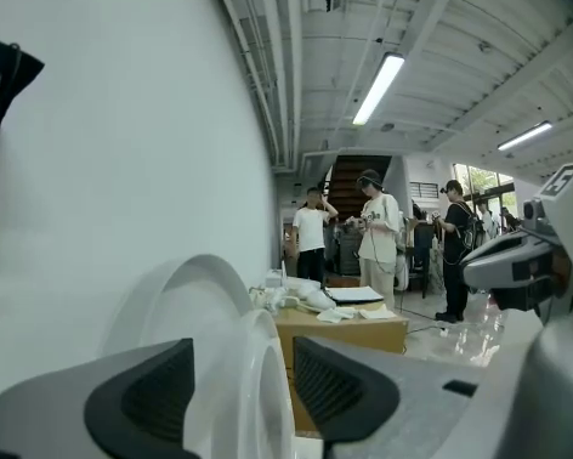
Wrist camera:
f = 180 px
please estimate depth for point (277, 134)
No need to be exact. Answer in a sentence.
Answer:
Its depth is about 9 ft.
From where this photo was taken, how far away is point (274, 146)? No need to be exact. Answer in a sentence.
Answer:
That's 10 ft.
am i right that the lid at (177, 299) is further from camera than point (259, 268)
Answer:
No.
